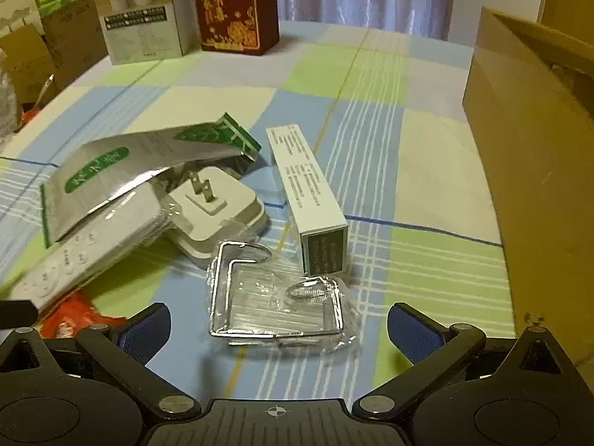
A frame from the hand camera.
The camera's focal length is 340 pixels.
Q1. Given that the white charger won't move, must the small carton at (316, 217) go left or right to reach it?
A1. Left.

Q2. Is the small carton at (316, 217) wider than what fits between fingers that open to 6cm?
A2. No.

